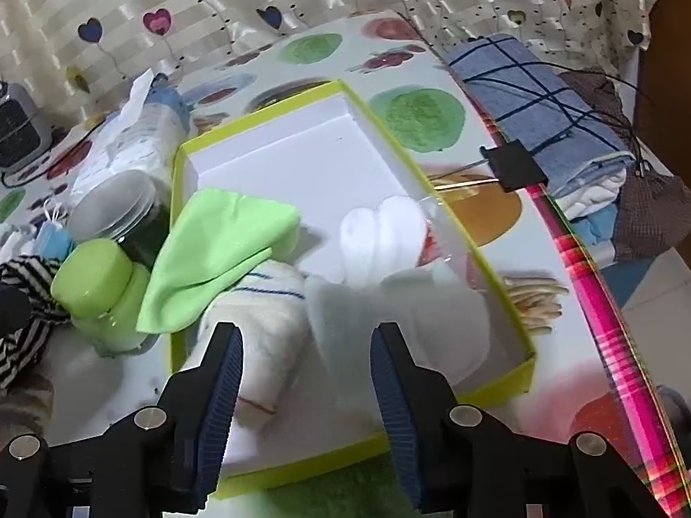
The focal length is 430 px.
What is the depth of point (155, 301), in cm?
17.4
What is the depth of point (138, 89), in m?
0.381
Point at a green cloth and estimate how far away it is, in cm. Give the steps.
Pixel: (225, 233)
Opposite edges: (179, 216), (229, 286)
Span in the image = sqrt((229 - 179)^2 + (286 - 216)^2) = 86 px
Actual span ≈ 4.0 cm
Depth = focal length * actual span / span in the image = 430 * 4.0 / 86 = 20.0 cm
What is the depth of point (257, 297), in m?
0.186
